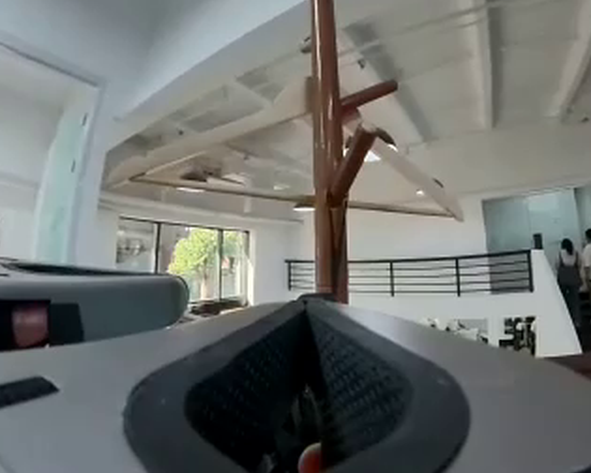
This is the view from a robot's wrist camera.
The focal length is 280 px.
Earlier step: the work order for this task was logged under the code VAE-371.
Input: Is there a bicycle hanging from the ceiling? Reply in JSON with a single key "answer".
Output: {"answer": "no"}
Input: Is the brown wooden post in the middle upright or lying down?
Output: The brown wooden post is standing upright.
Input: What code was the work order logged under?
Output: VAE-371
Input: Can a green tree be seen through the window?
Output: Yes, it can.
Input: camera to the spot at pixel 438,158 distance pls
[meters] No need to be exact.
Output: 5.3 meters
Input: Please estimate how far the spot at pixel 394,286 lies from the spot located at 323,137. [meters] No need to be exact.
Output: 6.5 meters
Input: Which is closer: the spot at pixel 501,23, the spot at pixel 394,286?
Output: The spot at pixel 501,23
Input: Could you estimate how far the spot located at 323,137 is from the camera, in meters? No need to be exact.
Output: 0.3 meters
